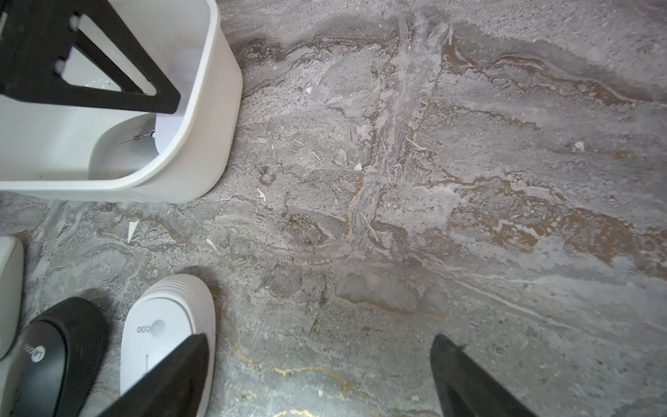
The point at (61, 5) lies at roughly 114 mm from the camera.
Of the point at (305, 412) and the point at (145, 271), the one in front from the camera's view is the point at (305, 412).
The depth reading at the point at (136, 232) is 211 mm.
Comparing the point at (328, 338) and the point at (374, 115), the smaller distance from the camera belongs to the point at (328, 338).
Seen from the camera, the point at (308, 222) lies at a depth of 188 mm.
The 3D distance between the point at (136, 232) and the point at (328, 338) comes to 187 mm.
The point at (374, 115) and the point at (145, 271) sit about 225 mm from each other.
